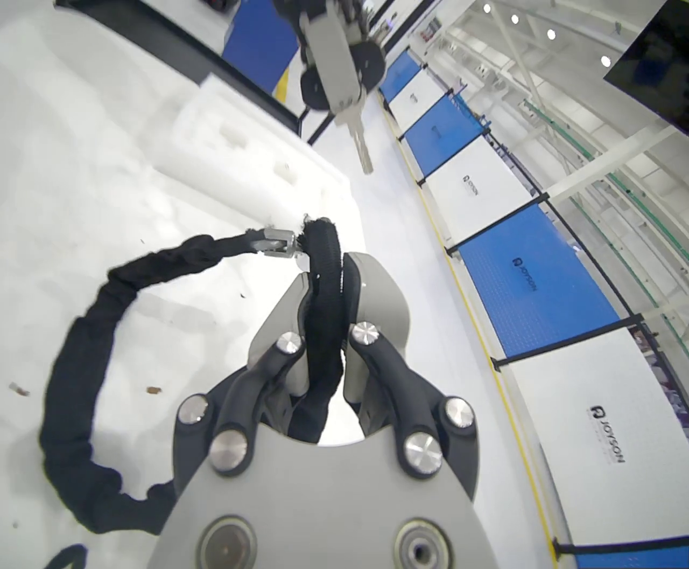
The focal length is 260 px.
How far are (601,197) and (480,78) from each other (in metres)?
3.241

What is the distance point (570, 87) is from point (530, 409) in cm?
505.8

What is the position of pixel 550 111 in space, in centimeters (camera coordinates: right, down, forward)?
(384.9, -290.3, 412.0)

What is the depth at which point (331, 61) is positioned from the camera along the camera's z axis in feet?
0.504

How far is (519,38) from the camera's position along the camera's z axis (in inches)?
169.34

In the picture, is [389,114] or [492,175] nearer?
[492,175]

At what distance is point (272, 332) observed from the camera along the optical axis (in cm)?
9.4

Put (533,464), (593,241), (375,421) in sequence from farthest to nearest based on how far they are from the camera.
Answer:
(593,241) > (533,464) > (375,421)

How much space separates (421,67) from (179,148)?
582.3 cm

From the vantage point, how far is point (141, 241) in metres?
0.249

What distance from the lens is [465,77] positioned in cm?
484.1

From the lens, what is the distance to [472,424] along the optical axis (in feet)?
0.224

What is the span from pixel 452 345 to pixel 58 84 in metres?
2.428

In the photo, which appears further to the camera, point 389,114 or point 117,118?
point 389,114

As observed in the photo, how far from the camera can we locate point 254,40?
3.496 ft

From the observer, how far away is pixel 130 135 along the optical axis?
0.293 metres

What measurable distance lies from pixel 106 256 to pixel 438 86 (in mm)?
5385

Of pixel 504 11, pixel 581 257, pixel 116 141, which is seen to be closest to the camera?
pixel 116 141

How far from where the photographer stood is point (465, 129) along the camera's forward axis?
141.12 inches

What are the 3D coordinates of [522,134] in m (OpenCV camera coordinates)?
(3.350, -2.495, 4.227)

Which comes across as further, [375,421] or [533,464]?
[533,464]

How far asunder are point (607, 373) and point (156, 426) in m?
2.930

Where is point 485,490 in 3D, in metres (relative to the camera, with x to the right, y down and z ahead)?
(0.932, 1.263, 1.456)
